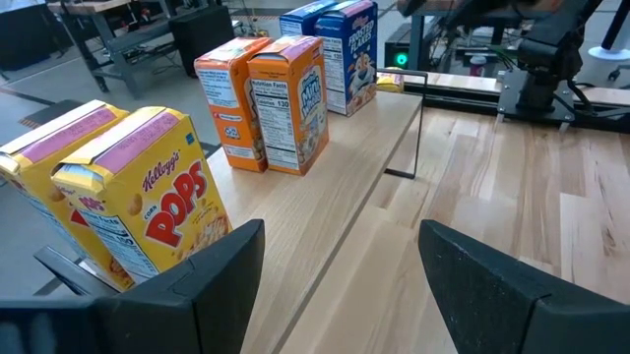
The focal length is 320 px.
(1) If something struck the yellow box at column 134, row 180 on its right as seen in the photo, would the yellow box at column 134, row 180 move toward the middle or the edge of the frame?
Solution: the edge
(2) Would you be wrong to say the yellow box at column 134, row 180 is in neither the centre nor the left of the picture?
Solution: yes
